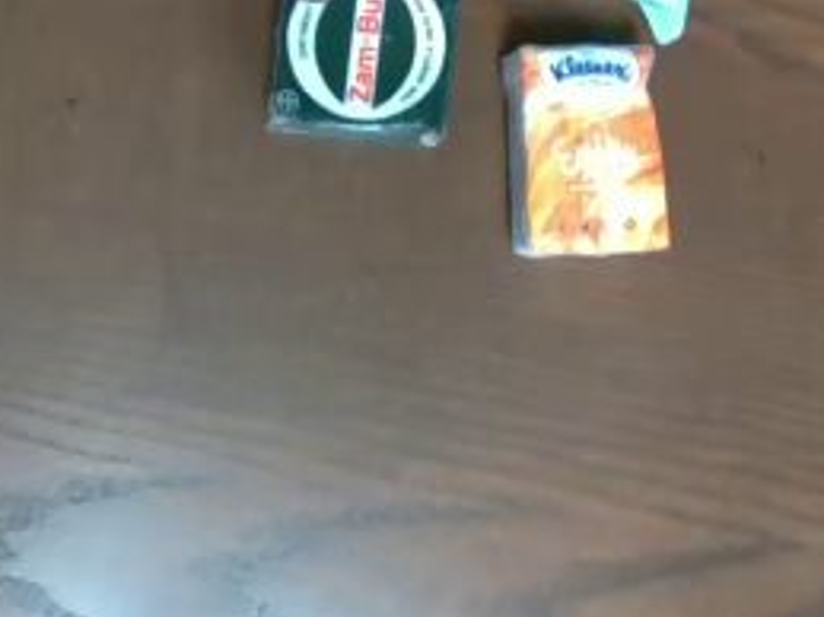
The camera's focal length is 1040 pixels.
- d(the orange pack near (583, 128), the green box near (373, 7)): 8.4 centimeters
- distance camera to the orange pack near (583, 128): 35.6 centimeters
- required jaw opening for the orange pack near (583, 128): 5.1 centimeters
